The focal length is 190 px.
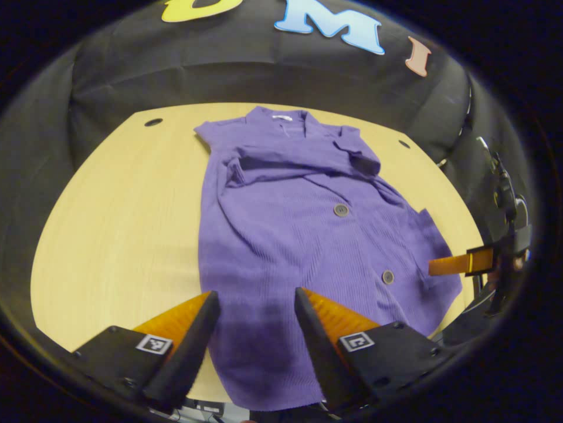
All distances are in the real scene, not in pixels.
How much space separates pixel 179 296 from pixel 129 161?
0.32 meters

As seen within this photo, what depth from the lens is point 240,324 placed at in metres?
0.15

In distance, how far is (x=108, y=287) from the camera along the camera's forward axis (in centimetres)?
13.2

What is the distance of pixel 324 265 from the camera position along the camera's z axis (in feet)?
0.69

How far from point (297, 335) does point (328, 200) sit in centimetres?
20.9

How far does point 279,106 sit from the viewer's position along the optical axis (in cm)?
56.0

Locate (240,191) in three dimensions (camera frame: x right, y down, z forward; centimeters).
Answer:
(-5.8, -3.2, 25.8)

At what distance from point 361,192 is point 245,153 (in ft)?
0.67

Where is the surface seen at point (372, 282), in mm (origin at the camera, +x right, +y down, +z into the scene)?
(119, 100, 200)

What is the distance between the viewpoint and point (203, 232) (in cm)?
19.7

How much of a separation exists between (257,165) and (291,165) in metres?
0.05

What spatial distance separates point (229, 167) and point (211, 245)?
12.2cm

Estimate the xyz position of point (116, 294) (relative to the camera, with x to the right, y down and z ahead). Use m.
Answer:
(-0.188, 0.112, 0.132)

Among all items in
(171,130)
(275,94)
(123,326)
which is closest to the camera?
(123,326)

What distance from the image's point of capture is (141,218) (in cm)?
20.5

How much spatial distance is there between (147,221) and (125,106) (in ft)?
2.41

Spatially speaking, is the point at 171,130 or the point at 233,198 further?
the point at 171,130

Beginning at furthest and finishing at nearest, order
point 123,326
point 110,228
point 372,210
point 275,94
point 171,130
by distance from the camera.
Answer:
1. point 275,94
2. point 171,130
3. point 372,210
4. point 110,228
5. point 123,326

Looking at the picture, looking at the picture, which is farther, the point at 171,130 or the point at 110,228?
the point at 171,130

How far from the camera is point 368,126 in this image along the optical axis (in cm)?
60.0

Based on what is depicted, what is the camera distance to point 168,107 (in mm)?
482

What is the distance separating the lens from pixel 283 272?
0.19 meters

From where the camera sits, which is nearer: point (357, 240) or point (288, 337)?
point (288, 337)
